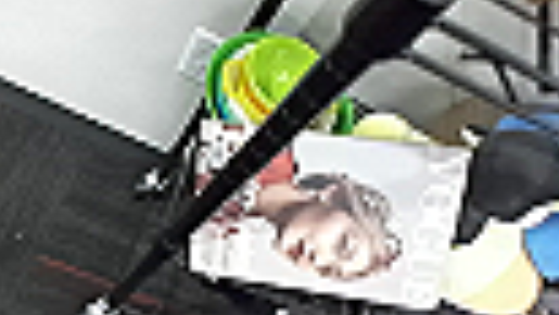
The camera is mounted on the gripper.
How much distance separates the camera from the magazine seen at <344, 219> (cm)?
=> 51 cm
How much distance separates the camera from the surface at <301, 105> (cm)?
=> 29 cm
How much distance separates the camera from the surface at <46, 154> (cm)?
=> 112 cm
